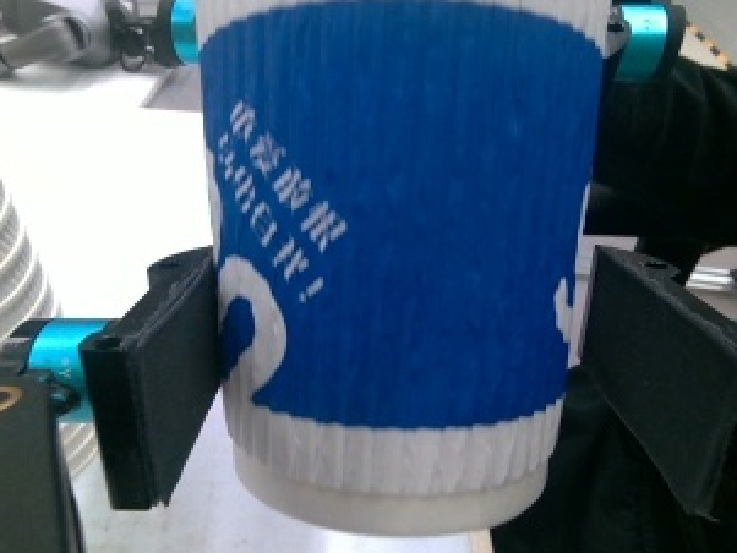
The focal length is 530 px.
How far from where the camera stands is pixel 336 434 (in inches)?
3.09

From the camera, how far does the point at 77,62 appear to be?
67.41 inches

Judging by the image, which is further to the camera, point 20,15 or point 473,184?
point 20,15

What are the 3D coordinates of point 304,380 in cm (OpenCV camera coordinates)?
(-0.9, 1.5, 7.9)

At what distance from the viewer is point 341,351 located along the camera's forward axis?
0.08 meters

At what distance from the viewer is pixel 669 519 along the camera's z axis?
0.32 metres

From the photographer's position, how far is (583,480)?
0.34 m

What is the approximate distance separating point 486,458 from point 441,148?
46mm

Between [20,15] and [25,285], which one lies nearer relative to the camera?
[25,285]

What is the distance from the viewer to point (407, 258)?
0.07 meters

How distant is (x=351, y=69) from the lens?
0.07 metres

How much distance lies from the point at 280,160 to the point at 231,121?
0.01 metres

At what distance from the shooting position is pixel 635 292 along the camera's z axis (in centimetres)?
9.0

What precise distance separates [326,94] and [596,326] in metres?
0.07

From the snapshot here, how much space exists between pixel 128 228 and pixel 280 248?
0.40m

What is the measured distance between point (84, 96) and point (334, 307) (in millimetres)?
1867

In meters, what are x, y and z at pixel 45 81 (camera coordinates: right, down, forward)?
(-1.031, -0.622, 1.648)

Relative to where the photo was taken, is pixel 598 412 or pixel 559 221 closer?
pixel 559 221

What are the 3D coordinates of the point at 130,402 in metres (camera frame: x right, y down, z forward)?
(-0.032, 0.017, 0.070)

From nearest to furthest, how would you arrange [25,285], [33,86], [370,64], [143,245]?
[370,64]
[25,285]
[143,245]
[33,86]

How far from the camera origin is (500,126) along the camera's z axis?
0.07 meters

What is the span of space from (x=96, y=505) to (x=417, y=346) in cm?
27.8

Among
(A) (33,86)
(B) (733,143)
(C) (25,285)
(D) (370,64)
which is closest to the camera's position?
(D) (370,64)
